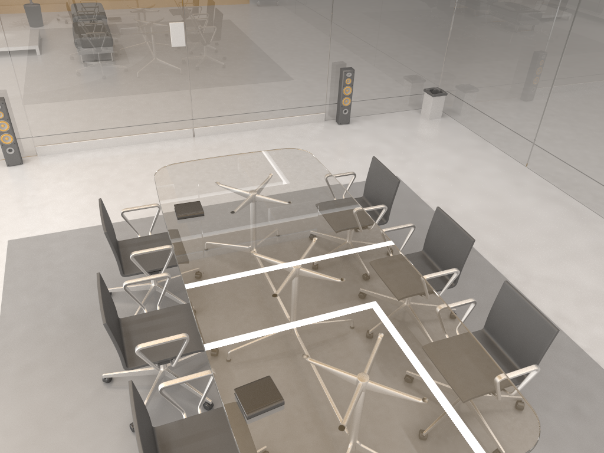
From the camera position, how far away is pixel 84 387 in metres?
3.26

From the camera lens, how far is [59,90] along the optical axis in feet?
17.8

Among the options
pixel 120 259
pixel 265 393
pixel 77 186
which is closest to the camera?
pixel 265 393

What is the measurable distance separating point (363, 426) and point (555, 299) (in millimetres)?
2545

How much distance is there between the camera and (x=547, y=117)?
5579mm

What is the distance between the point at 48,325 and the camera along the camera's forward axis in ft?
12.1

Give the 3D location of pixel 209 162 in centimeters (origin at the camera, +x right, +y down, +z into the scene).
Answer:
(-75, -52, 424)

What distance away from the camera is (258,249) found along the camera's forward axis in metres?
3.32

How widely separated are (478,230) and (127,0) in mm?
4094

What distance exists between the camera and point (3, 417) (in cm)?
307

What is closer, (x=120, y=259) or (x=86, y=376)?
(x=86, y=376)

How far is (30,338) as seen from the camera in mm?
3569

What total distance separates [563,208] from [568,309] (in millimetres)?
1588

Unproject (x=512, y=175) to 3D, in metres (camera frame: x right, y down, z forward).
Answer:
(2.34, -0.57, 5.81)

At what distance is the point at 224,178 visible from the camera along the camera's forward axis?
404 centimetres

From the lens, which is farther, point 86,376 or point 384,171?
point 384,171

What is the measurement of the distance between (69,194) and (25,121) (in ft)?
3.54

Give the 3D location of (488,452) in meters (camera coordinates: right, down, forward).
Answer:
(0.79, 0.96, 2.22)

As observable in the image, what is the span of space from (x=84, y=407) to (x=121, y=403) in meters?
0.21

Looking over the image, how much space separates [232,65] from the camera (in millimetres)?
5963

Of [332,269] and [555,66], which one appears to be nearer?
[332,269]

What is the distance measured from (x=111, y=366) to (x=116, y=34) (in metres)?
3.53

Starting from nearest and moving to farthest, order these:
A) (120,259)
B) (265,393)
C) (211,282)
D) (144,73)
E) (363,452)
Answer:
1. (363,452)
2. (265,393)
3. (211,282)
4. (120,259)
5. (144,73)
